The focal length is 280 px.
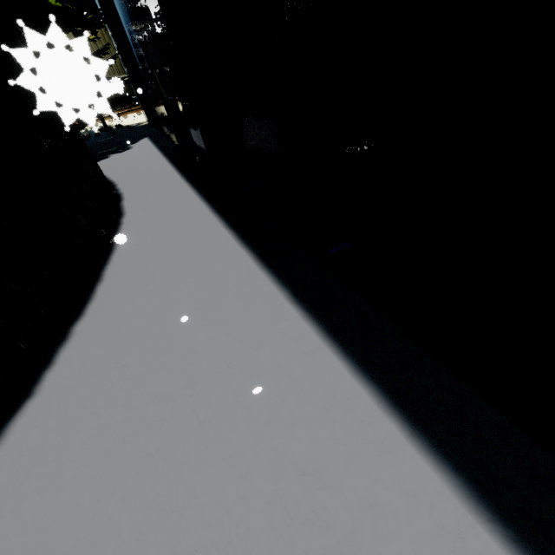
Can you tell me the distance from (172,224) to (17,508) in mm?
3653

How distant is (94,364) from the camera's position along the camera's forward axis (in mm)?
2607

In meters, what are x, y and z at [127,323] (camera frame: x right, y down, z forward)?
(-1.59, 0.49, 2.95)

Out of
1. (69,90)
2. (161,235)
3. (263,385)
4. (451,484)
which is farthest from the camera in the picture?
(161,235)

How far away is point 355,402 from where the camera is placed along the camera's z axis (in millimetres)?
1948

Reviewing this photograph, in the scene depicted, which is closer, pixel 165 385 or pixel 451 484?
pixel 451 484

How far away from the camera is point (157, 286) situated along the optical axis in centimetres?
336

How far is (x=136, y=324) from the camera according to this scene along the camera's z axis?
9.57ft

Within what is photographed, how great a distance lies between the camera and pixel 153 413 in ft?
7.00

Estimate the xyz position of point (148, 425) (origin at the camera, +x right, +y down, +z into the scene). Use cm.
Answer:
(-96, 110, 207)

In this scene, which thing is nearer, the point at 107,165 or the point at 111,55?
the point at 107,165

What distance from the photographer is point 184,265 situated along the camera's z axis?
11.8 feet

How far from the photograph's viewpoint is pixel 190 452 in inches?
74.0

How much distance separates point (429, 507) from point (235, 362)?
1.55m

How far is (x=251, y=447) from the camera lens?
183cm

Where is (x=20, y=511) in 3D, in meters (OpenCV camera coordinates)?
(-1.66, 1.51, 1.79)

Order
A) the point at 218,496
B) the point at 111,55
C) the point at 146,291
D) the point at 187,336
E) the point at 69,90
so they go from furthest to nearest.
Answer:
the point at 111,55, the point at 146,291, the point at 187,336, the point at 218,496, the point at 69,90

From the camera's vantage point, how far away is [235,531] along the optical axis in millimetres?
1540

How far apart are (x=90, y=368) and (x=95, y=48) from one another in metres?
21.4

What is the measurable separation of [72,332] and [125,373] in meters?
1.03

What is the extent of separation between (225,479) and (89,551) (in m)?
0.82

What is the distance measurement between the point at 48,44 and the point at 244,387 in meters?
13.3

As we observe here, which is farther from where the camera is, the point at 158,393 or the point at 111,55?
the point at 111,55
